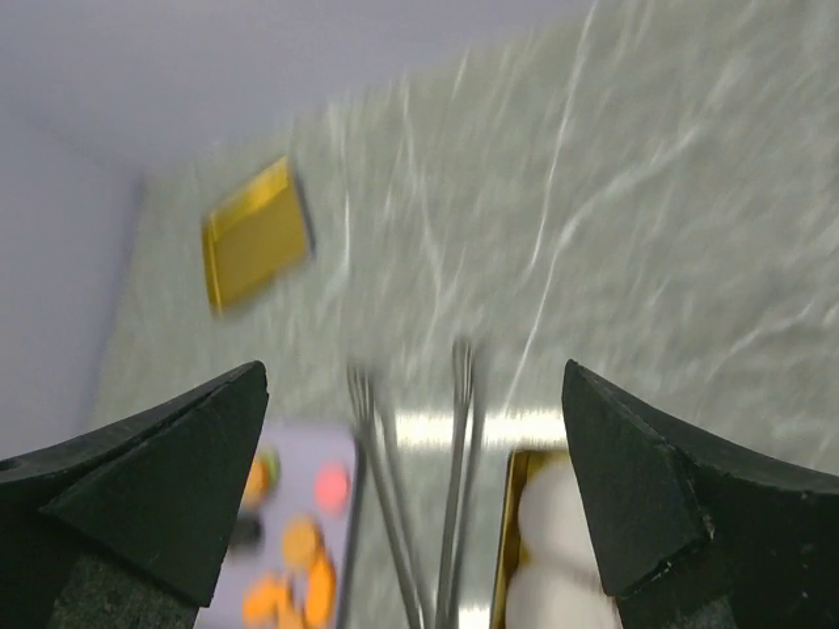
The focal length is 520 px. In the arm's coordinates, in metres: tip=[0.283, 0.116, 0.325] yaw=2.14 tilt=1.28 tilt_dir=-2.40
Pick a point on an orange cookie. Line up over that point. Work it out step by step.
Orange cookie: at (302, 536)
Spot straight below the gripper: (621, 458)
Offset right in the image ≈ -0.311 m
Offset up in the image ≈ -0.066 m
Image right, in the arm's axes = (cos(yaw), sin(yaw)) = (cos(2.14), sin(2.14)) = (-0.539, 0.842)
Image up, in the arm's axes = (-sin(yaw), cos(yaw)) = (-0.842, -0.539)
Move = offset right · image right + offset up · image up = -0.311 · (-0.539, 0.842) + (-0.066) · (-0.842, -0.539) = (0.223, -0.226) m
Target = tip + move = (0.283, 0.116) + (0.223, -0.226) = (0.506, -0.110) m
Length of the move = √(0.223² + (-0.226)²) = 0.317 m
Lined up before the move (within 0.02 m)? 0.317 ≥ 0.02, so no
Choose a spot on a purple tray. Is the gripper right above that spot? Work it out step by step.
Purple tray: at (307, 446)
Spot straight below the gripper: (621, 458)
Offset right in the image ≈ -0.321 m
Offset up in the image ≈ 0.024 m
Image right, in the arm's axes = (cos(yaw), sin(yaw)) = (cos(2.14), sin(2.14)) = (-0.539, 0.842)
Image up, in the arm's axes = (-sin(yaw), cos(yaw)) = (-0.842, -0.539)
Move = offset right · image right + offset up · image up = -0.321 · (-0.539, 0.842) + 0.024 · (-0.842, -0.539) = (0.153, -0.283) m
Target = tip + move = (0.283, 0.116) + (0.153, -0.283) = (0.436, -0.167) m
Length of the move = √(0.153² + (-0.283)²) = 0.322 m
Lined up (within 0.02 m)? 0.322 ≥ 0.02, so no
